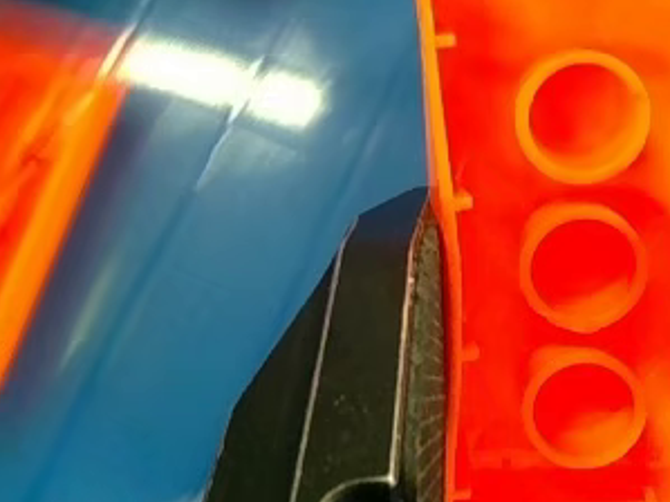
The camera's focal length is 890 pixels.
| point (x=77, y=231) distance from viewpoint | 16.5 cm |
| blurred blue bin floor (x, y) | (x=213, y=263) |
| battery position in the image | not in frame |
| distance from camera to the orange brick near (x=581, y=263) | 9.1 cm |
